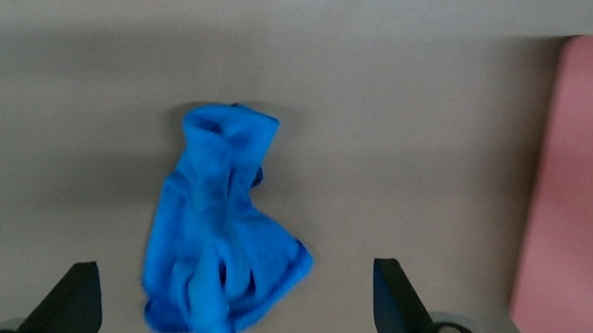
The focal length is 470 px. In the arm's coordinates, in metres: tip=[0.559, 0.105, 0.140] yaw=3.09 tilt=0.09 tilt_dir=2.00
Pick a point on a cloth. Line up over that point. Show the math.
Cloth: pixel (223, 224)
Where the gripper would land: (239, 167)
Error right in the image ≈ -0.010 m
Error up in the image ≈ -0.028 m
Image right, in the arm's axes = (cos(yaw), sin(yaw)) = (cos(3.09), sin(3.09)) = (-0.999, 0.052)
Image up, in the arm's axes = (-sin(yaw), cos(yaw)) = (-0.052, -0.999)
Move = error right × image right + error up × image up = -0.010 × (-0.999, 0.052) + (-0.028) × (-0.052, -0.999) = (0.011, 0.027) m
New position = tip + move = (0.559, 0.105) + (0.011, 0.027) = (0.570, 0.132) m
Distance to move = √(0.011² + 0.027²) = 0.029 m
Lined up before the move (within 0.02 m)? 0.029 ≥ 0.02, so no
